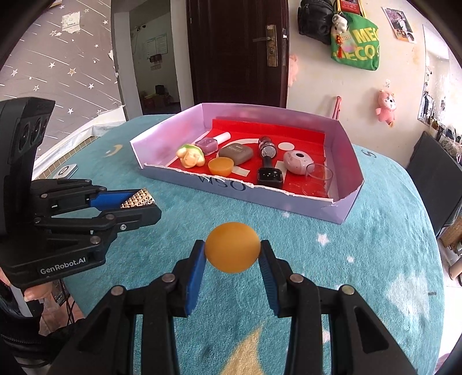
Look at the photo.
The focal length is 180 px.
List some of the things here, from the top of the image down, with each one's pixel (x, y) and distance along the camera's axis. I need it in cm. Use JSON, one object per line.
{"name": "pink plush toy", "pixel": [293, 67], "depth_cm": 86.0}
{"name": "purple bottle", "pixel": [208, 145], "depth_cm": 30.2}
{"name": "purple cardboard box", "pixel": [154, 149], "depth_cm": 28.0}
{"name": "pink oval device", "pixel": [296, 162], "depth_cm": 24.1}
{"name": "orange cup", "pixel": [221, 166], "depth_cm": 24.7}
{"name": "clear glass cup", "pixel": [318, 177], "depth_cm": 24.7}

